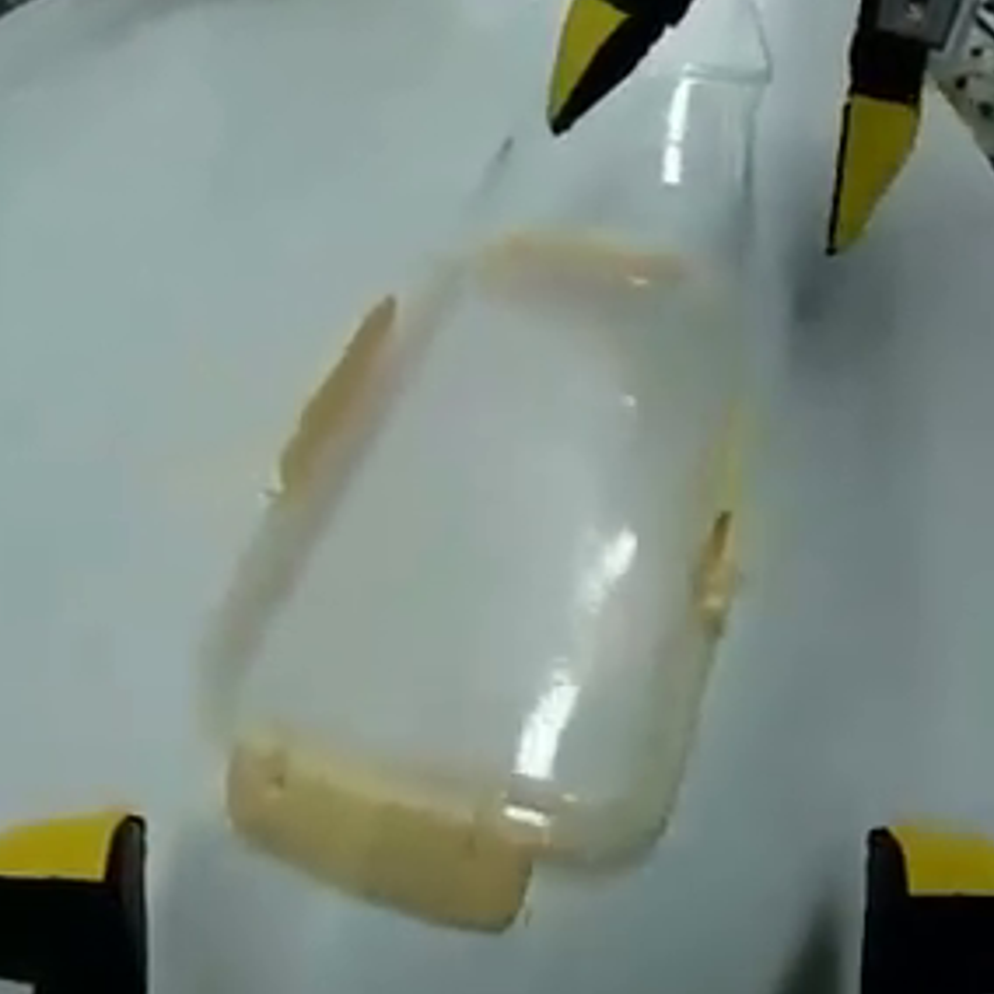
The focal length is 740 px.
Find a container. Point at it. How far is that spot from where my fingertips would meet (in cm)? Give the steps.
Where the fingertips would meet: at (499, 773), depth ≈ 12.4 cm
Container: at (467, 628), depth ≈ 17.0 cm
Forward = object depth - fingertip depth = 17.0 - 12.4 = 4.6 cm
Right of the fingertips ≈ -0.8 cm
Down from the fingertips ≈ -1.8 cm
Distance = √(forward² + right² + down²) = √(4.6² + (-0.8)² + (-1.8)²) = 5.0 cm
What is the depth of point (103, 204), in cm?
30.3
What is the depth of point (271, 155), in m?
0.321
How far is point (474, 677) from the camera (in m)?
0.163
